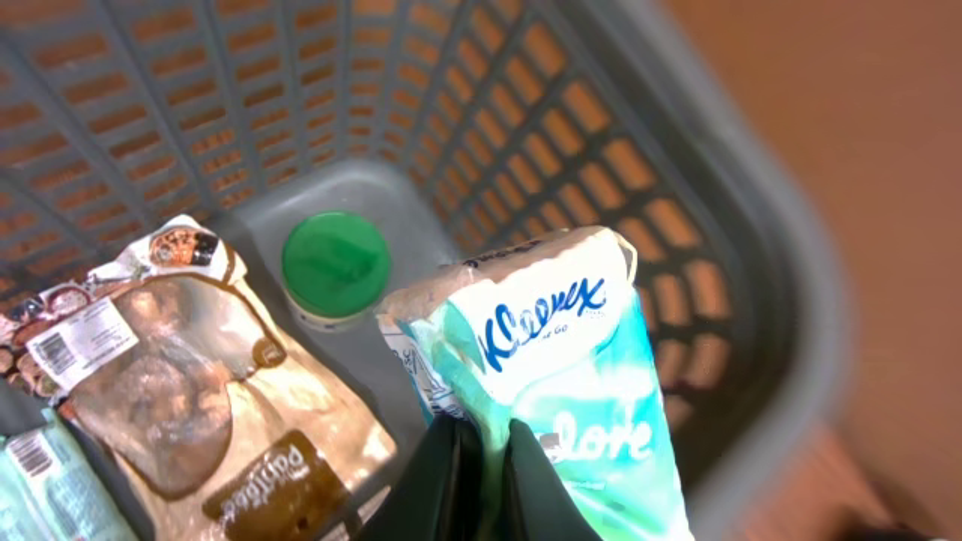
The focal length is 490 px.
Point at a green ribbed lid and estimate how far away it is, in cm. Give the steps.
Location: (335, 257)
Opposite edges: (283, 265), (390, 265)
Apparent size = 390 − 283 = 107 px
Real size ≈ 6.3 cm
Distance = focal length × real size ÷ apparent size = 490 × 6.3 ÷ 107 = 28.9 cm
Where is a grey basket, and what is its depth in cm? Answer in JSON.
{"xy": [486, 120], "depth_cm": 29.2}
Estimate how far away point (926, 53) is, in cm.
33.9
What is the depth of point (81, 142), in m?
0.232
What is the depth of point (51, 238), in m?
0.270
